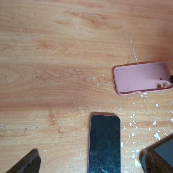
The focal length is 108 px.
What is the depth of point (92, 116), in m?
0.25
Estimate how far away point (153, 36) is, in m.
0.34
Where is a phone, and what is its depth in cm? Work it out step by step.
Position in the image: (104, 150)
Endpoints: (88, 152), (120, 152)
Size in pixels = 120 - 88 = 32 px
Physical size: about 7.0 cm
Depth = focal length * physical size / size in pixels = 108 * 7.0 / 32 = 23.6 cm
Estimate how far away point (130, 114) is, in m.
0.27
